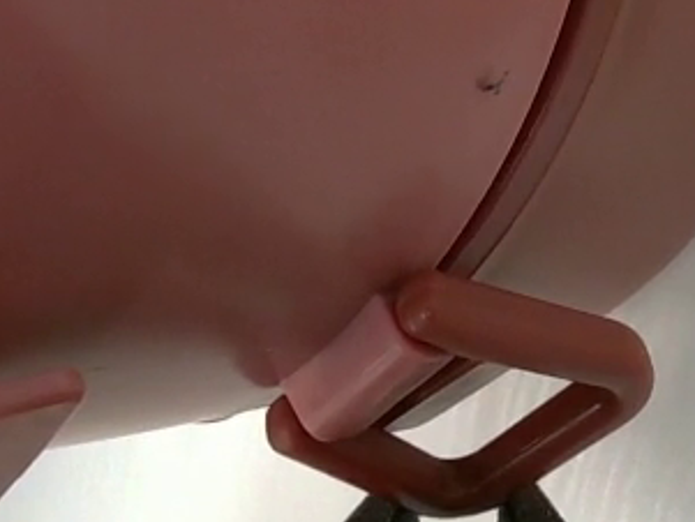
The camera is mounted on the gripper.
Depth estimate for the spot at pixel (645, 502), please. -> ~7.3 inches.
Depth estimate for the spot at pixel (84, 308), please. -> ~3.2 inches.
Depth estimate for the spot at pixel (541, 451), please. -> ~4.8 inches.
Depth estimate for the spot at pixel (361, 430), please. -> ~4.4 inches.
Depth estimate for the spot at pixel (289, 518), please. -> ~9.9 inches.
Depth estimate for the spot at pixel (116, 518), please. -> ~11.8 inches.
What distance separates the spot at pixel (361, 430) from the spot at pixel (645, 502)? -> ~4.0 inches.
What's the range from the camera to the spot at pixel (402, 257)? -> ~3.9 inches.
